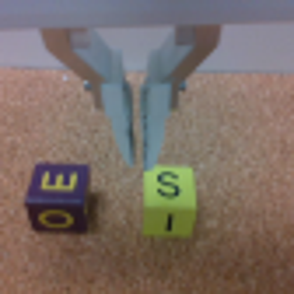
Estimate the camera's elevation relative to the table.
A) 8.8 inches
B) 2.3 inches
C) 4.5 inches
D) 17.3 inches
A
